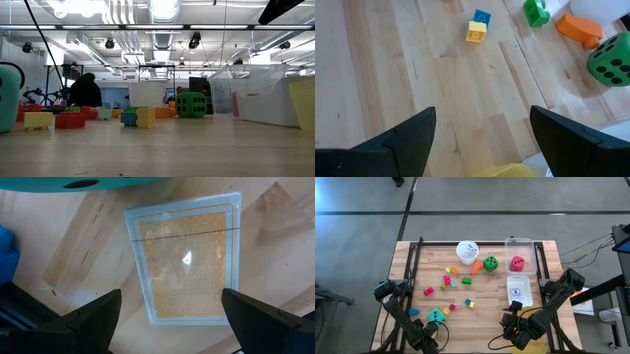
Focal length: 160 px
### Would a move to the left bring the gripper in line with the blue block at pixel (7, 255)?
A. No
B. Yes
B

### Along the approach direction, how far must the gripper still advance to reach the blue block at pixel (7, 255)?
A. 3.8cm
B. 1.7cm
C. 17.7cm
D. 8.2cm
A

